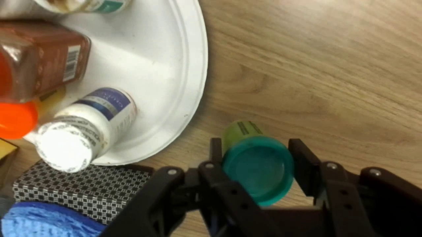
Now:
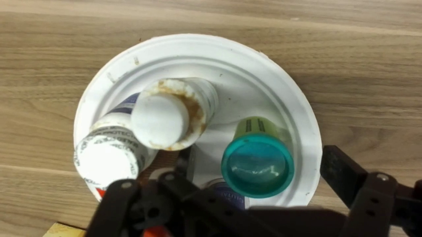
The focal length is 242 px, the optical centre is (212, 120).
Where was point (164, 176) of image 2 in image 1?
on the gripper
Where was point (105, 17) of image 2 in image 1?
out of view
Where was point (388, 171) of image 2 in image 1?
[264, 119]
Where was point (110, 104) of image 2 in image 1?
out of view
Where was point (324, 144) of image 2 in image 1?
[215, 77]
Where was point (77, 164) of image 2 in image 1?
out of view
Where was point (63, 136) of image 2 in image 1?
out of view
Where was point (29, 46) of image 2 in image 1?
out of view
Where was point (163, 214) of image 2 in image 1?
on the gripper
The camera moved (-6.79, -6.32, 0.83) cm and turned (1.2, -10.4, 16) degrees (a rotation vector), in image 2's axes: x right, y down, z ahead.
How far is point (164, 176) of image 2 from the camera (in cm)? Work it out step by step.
In image 1: it moves with the camera, so can't triangulate
Depth: about 11.4 cm
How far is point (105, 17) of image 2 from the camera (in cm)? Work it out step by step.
In image 1: out of view, so can't triangulate
Depth: about 19.2 cm
